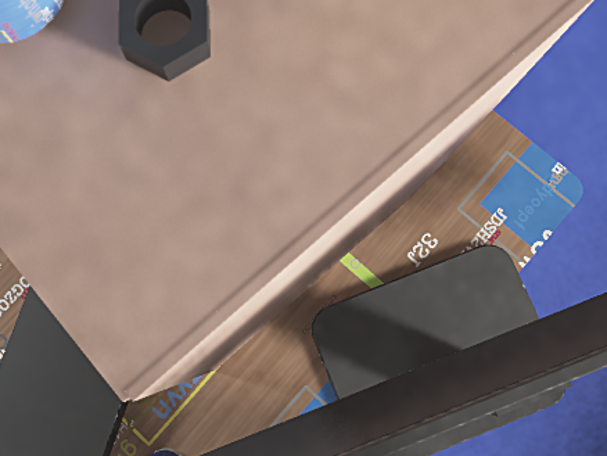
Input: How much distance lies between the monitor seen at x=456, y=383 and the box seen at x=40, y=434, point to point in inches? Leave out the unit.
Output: 17.5
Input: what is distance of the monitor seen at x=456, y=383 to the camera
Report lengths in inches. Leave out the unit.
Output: 21.0
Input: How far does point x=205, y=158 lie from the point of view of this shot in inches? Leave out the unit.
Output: 14.2
